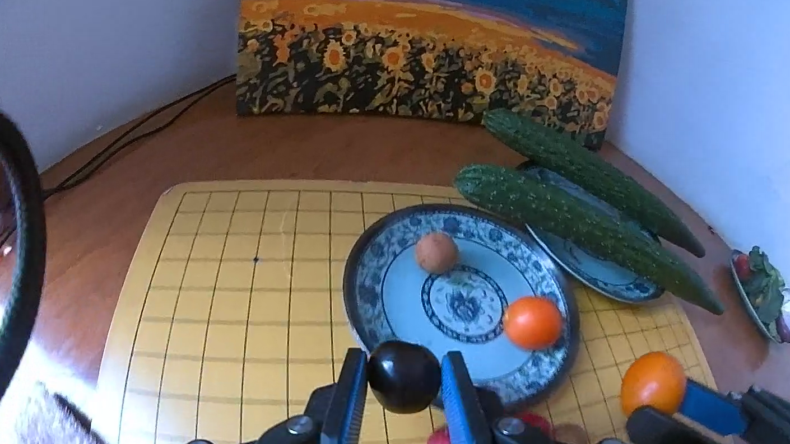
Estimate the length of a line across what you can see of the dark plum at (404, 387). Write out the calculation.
Real size ≈ 2.7 cm
Endpoints: (404, 341), (404, 414)
Size in pixels = 414 - 341 = 73 px
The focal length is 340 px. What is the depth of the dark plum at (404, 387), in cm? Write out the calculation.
Distance = focal length · real size / size in pixels = 340 · 2.7 / 73 = 12.6 cm
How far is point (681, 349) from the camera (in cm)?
22.0
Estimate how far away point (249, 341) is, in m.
0.166
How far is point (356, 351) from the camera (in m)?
0.115
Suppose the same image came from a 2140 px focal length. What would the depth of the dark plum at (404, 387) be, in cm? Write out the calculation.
Distance = focal length · real size / size in pixels = 2140 · 2.7 / 73 = 79.2 cm
